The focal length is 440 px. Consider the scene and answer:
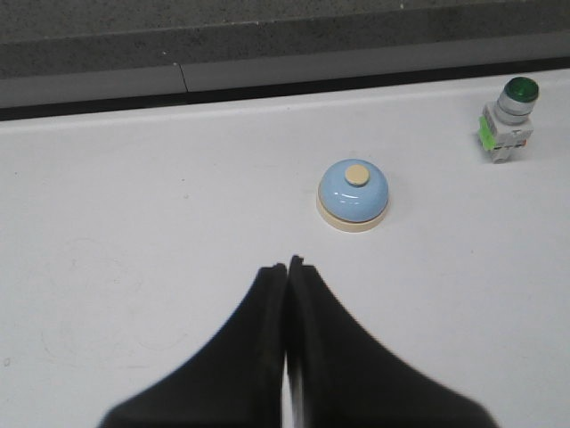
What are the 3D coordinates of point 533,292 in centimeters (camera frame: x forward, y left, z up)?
(34.3, -19.3, -7.6)

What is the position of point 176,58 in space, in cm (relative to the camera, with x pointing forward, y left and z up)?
(40.3, 10.0, 12.4)

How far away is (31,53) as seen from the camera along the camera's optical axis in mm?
383

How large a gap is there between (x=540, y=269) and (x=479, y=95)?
0.191 m

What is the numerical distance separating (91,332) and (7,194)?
165 millimetres

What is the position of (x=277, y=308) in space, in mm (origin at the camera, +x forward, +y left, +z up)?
(97, 2, -25)

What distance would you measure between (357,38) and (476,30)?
0.111 m

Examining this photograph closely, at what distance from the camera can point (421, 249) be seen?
1.199 feet

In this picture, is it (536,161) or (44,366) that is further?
(536,161)

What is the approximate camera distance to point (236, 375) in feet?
0.221

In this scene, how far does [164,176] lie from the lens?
41.2 centimetres

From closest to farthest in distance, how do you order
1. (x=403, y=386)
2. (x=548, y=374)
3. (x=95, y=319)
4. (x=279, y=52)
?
(x=403, y=386)
(x=548, y=374)
(x=95, y=319)
(x=279, y=52)

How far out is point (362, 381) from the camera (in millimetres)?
65

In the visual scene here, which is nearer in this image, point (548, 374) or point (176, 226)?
point (548, 374)

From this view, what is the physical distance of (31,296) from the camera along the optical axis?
1.154ft

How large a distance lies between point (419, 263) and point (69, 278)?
28.7cm

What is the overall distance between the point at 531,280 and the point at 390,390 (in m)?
0.339

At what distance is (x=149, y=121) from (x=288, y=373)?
0.385 m

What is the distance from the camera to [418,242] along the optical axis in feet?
1.212

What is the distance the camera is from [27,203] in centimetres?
39.9

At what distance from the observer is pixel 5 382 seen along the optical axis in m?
0.317

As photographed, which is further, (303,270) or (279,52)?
(279,52)

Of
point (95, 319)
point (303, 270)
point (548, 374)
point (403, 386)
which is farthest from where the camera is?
point (95, 319)
